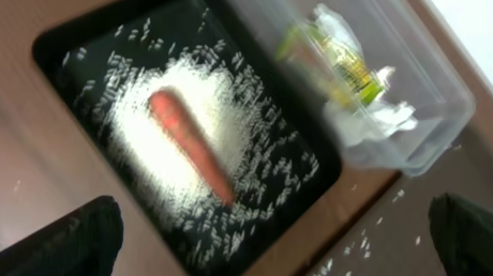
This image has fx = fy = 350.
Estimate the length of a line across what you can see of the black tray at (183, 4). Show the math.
True size: about 28.7 cm
Opposite edges: (113, 3), (280, 235)
Apparent size = sqrt((280 - 113)^2 + (235 - 3)^2) = 286 px
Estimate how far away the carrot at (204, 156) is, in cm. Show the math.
True size: about 12.4 cm
Opposite edges: (154, 92), (233, 192)
Apparent size = sqrt((233 - 154)^2 + (192 - 92)^2) = 127 px
Distance = focal length * true size / apparent size = 350 * 12.4 / 127 = 34.2 cm
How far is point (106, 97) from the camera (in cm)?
33.4
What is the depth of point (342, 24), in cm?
44.8
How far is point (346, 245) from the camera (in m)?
0.381
